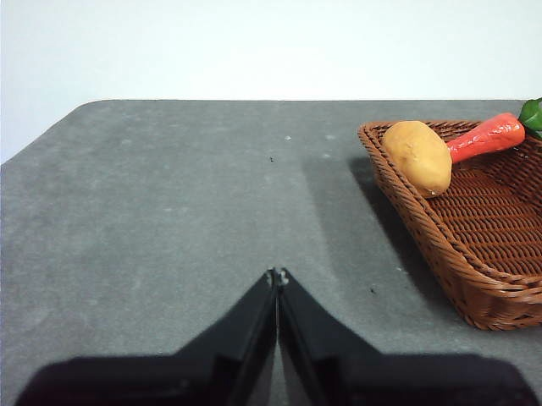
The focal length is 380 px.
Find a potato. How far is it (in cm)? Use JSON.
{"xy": [417, 150], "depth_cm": 37.3}
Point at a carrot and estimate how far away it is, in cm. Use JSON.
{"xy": [500, 133], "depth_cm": 41.8}
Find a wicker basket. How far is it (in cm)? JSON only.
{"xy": [477, 233], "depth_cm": 35.2}
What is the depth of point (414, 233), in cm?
33.2
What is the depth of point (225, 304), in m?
0.29
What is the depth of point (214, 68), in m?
0.70
